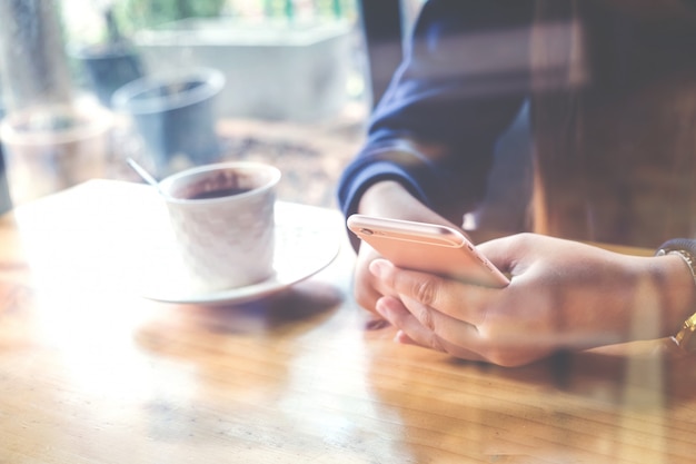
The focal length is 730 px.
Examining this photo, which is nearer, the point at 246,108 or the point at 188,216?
the point at 188,216

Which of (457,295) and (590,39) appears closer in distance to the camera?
(457,295)

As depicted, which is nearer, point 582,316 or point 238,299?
point 582,316

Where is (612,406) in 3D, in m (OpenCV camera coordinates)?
(0.15, 0.10, 0.41)

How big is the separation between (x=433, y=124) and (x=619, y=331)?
0.33m

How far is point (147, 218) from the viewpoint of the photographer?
70 cm

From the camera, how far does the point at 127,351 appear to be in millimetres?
521

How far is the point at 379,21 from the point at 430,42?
1.22 feet

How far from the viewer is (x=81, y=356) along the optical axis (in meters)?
0.52

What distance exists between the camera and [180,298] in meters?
0.55

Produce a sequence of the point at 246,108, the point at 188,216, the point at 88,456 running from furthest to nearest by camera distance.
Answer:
the point at 246,108, the point at 188,216, the point at 88,456

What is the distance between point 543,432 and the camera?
0.39 metres

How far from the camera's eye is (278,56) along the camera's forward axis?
217 centimetres

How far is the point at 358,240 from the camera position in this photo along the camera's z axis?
1.95ft

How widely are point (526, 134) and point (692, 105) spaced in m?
0.18

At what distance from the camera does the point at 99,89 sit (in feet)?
7.83

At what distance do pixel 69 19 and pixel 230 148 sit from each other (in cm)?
59

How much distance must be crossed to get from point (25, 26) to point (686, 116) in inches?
56.7

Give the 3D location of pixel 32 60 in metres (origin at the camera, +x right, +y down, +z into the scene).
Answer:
(-0.76, -0.41, 1.76)

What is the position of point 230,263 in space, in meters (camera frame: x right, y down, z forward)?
(-0.09, 0.02, 0.56)

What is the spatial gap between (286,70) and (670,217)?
1538mm

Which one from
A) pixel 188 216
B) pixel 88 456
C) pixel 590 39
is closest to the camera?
pixel 88 456

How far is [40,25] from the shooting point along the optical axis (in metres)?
1.70
